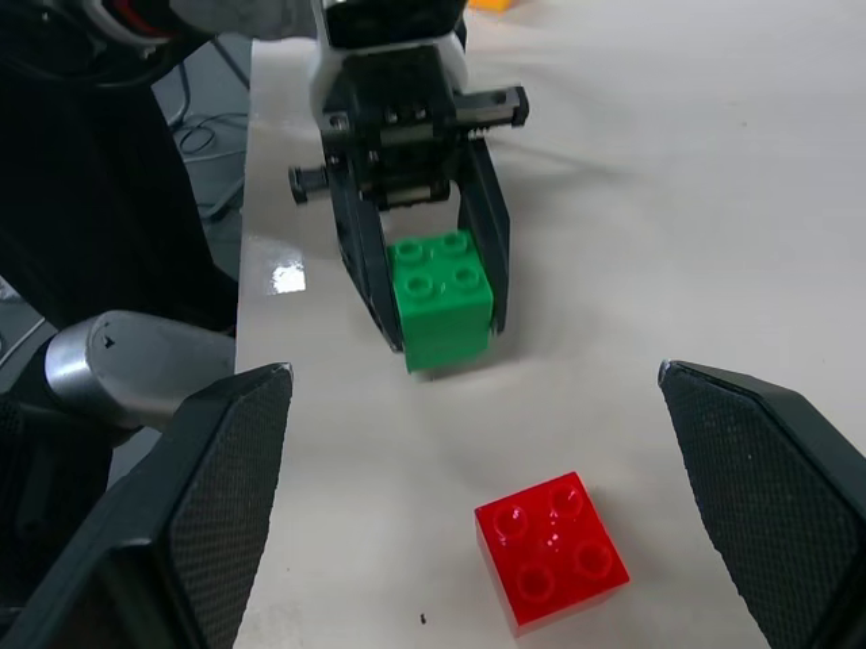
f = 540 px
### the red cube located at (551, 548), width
~3.1 centimeters

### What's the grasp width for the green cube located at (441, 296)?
~3.0 centimeters

